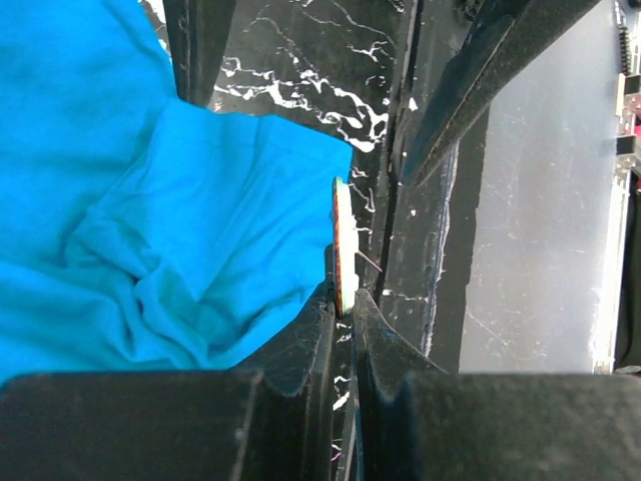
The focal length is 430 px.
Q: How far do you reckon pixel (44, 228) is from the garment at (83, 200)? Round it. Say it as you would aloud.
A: Two centimetres.
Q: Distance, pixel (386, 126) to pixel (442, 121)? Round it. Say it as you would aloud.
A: Twenty-six centimetres.
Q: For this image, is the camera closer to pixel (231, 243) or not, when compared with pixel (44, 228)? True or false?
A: False.
